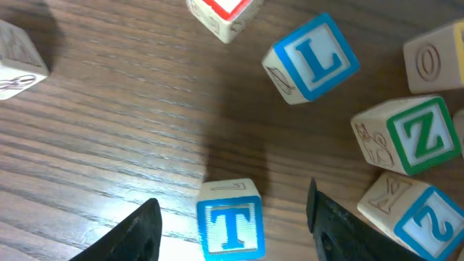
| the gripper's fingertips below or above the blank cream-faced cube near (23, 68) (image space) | below |
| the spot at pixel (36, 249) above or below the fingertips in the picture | below |
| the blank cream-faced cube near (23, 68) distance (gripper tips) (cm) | 12.0 |
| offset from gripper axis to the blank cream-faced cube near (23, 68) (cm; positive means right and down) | [-10.0, -5.1] |
